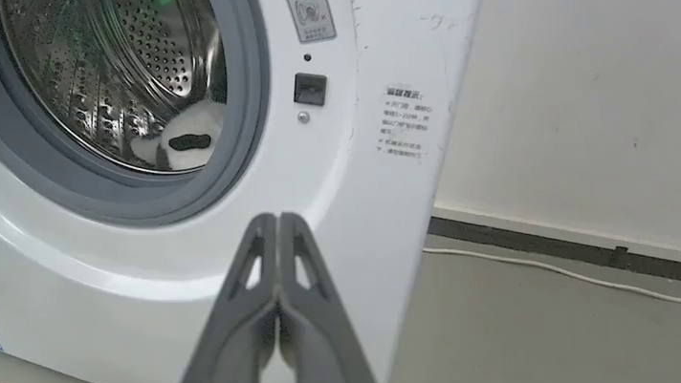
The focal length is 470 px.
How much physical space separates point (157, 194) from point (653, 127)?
77.8 centimetres

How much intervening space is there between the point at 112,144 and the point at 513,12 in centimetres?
63.7

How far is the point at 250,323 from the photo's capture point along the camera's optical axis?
77 mm

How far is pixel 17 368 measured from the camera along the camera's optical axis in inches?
24.49

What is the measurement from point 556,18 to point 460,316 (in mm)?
496

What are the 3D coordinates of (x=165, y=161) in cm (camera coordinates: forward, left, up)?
(56.8, 21.9, 3.8)

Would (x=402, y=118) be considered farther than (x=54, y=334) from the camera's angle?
No

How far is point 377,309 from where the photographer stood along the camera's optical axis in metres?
0.402

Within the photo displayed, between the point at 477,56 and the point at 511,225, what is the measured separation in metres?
0.334

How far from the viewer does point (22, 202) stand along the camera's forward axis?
0.462m

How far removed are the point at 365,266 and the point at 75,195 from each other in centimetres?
29.9

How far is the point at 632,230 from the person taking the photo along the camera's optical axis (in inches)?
35.74

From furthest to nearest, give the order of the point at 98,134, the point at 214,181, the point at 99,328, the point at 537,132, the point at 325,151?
the point at 537,132
the point at 98,134
the point at 99,328
the point at 214,181
the point at 325,151

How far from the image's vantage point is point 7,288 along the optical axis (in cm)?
52.0

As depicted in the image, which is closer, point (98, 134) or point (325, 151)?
point (325, 151)

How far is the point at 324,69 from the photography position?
12.84 inches

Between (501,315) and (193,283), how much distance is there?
57.4 cm

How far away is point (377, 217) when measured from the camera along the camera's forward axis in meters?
0.354

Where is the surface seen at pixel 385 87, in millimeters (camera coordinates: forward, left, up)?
(305, -28, 66)

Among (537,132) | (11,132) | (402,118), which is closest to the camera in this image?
(402,118)

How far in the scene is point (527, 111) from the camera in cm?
84.9

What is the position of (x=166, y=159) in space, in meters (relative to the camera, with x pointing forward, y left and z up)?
(0.572, 0.219, 0.042)

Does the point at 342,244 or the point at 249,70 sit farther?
the point at 342,244
